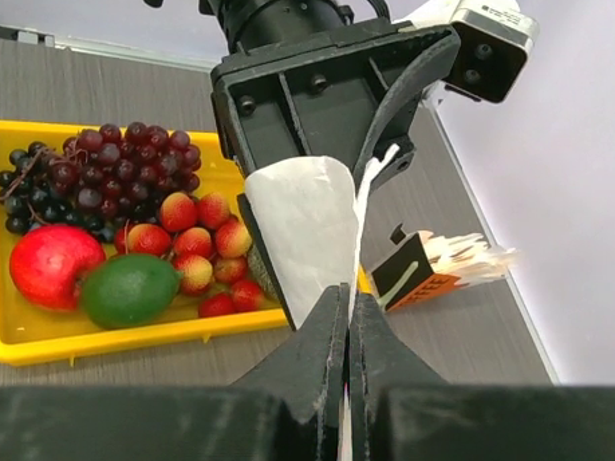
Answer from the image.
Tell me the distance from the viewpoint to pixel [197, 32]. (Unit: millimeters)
Its depth is about 814 mm.
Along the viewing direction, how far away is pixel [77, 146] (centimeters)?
The camera is 51.8 cm from pixel [77, 146].
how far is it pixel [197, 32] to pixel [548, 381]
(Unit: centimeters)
Roughly 73.1 cm.
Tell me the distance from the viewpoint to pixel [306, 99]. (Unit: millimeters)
I'd estimate 208 mm.
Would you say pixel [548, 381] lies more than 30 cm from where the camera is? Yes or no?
yes
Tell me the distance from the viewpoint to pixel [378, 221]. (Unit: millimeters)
About 756 mm from the camera.
